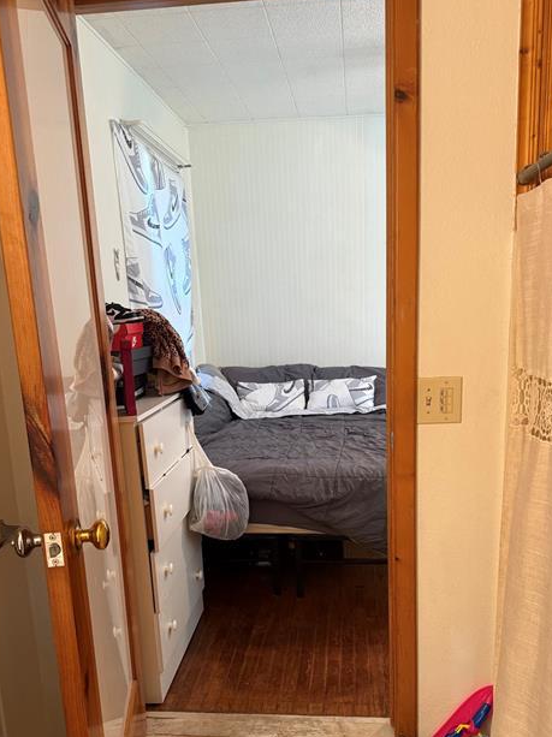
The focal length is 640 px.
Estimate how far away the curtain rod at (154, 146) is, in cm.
356.8
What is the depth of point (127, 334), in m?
1.97
